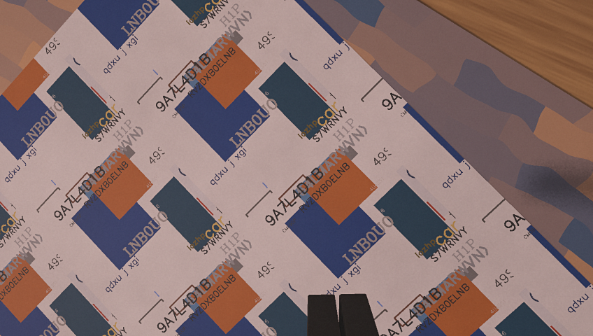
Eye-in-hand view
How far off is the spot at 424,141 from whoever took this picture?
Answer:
21.0 cm
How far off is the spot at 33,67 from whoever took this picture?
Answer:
23.3 cm
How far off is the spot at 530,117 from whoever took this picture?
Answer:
20.4 cm
